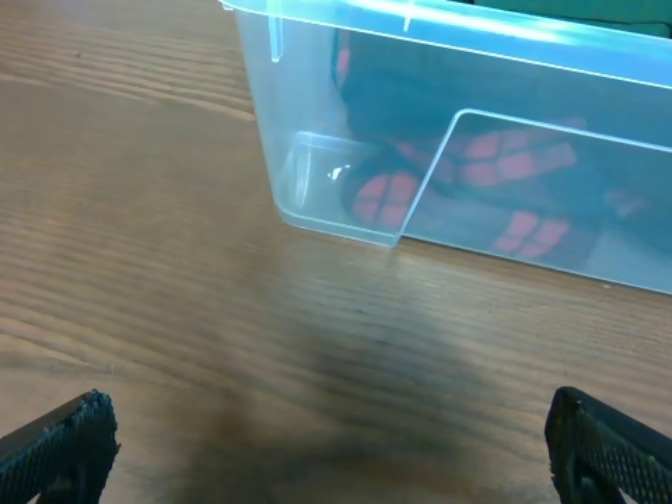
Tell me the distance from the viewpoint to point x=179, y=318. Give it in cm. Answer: Around 21.7 cm.
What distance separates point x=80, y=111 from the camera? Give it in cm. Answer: About 29.8 cm from the camera.
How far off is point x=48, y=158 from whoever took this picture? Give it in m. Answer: Looks like 0.271 m.
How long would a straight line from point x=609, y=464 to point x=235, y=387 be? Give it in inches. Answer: I'd say 6.2 in.
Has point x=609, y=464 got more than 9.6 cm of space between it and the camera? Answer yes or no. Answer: no
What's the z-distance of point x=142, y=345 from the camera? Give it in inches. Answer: Roughly 8.2 in from the viewpoint.
